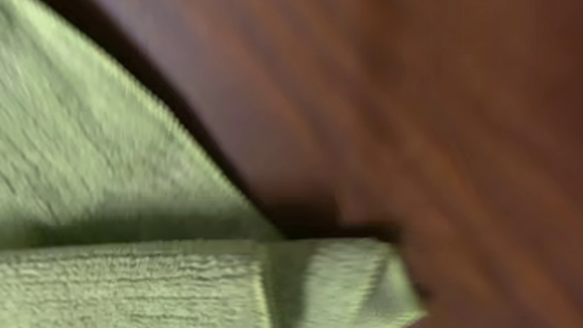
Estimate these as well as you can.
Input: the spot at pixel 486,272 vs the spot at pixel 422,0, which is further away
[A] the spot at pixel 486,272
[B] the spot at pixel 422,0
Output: [A] the spot at pixel 486,272
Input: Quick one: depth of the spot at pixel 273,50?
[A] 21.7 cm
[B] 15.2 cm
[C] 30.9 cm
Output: [A] 21.7 cm
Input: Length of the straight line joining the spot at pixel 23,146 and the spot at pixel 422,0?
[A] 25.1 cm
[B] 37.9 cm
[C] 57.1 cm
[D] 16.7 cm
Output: [D] 16.7 cm
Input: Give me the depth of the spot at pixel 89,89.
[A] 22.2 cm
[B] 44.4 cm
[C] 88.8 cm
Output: [A] 22.2 cm
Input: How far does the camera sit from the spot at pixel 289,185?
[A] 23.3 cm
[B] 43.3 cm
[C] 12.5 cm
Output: [A] 23.3 cm
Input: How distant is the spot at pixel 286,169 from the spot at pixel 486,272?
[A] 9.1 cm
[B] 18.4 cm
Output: [A] 9.1 cm
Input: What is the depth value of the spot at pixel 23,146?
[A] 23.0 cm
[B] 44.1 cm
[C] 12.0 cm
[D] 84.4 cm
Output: [A] 23.0 cm
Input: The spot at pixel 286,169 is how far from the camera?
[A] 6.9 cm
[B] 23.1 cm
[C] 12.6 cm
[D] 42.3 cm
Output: [B] 23.1 cm
